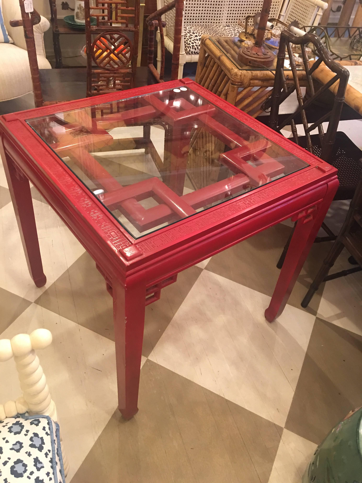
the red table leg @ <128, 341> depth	1.59 m
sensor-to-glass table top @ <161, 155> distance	1.81 m
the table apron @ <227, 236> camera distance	1.61 m
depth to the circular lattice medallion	2.74 m
